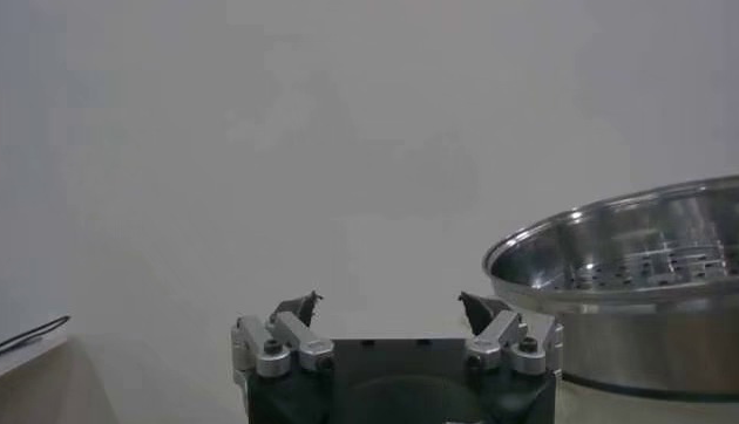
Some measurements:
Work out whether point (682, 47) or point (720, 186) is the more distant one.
Farther: point (682, 47)

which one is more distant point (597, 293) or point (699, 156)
Point (699, 156) is deeper.

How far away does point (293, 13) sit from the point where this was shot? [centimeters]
Roughly 61.9 centimeters from the viewpoint.

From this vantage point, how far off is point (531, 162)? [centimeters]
Somewhere near 65.8 centimeters.

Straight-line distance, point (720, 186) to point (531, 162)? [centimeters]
Best guess: 28.2 centimeters.

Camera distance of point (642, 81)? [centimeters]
Its depth is about 66.0 centimeters.

